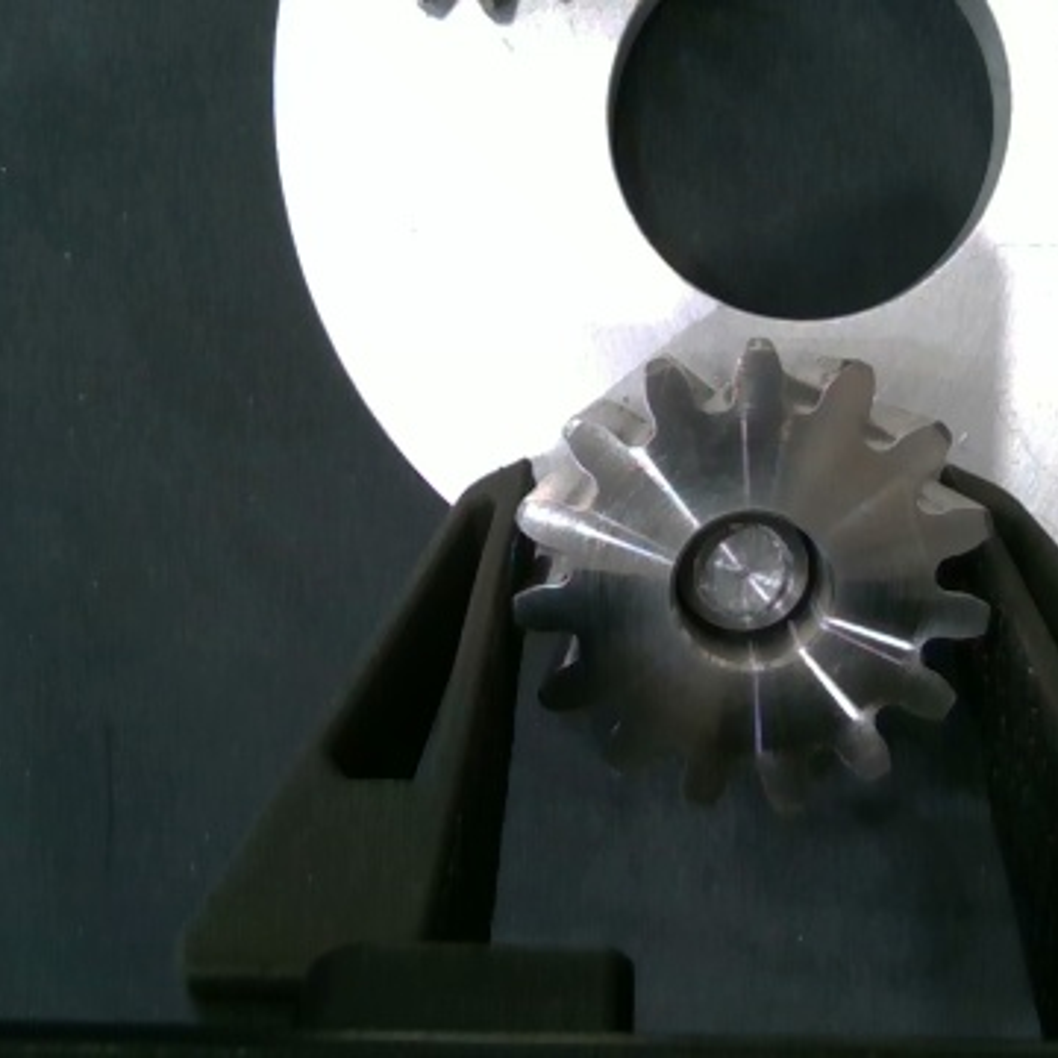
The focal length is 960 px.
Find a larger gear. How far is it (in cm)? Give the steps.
Location: (747, 524)
Edge pixels: (746, 755), (760, 341)
Span in pixels = √((760 - 746)² + (755 - 341)²) = 414 px
Physical span ≈ 4.2 cm
Distance = focal length · physical span / span in pixels = 960 · 4.2 / 414 = 9.7 cm
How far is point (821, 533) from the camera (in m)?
0.095
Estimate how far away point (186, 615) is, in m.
0.143
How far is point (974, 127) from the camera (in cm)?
12.5
